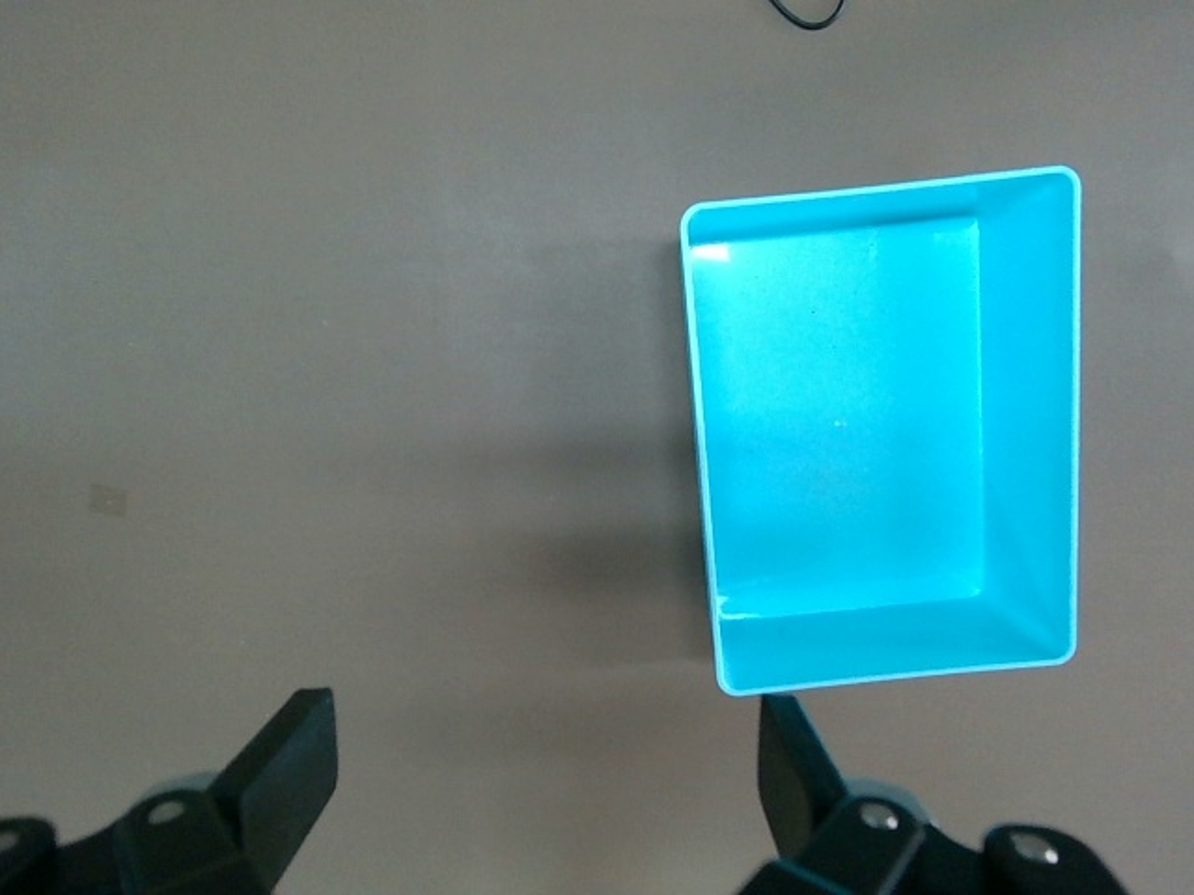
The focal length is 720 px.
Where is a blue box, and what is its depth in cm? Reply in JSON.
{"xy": [885, 330], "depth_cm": 54.8}
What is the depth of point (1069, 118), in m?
0.528
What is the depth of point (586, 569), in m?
0.579
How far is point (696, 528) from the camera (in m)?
0.574
